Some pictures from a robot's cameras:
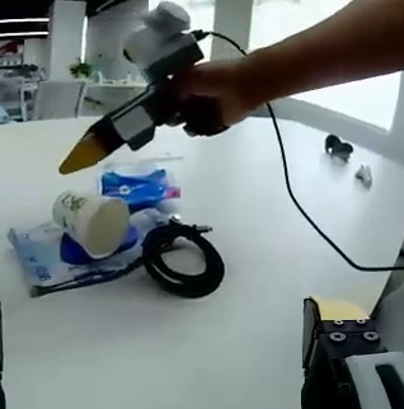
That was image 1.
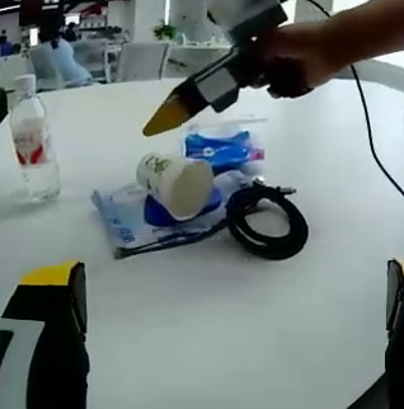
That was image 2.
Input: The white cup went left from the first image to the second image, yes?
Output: no
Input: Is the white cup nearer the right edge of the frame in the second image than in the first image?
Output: yes
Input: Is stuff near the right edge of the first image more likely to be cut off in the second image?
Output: yes
